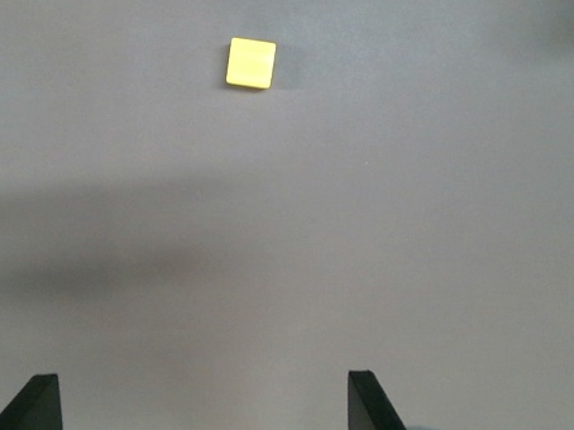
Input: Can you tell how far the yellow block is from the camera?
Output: The camera sees the yellow block at a depth of 21.3 inches.
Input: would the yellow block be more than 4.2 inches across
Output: nope
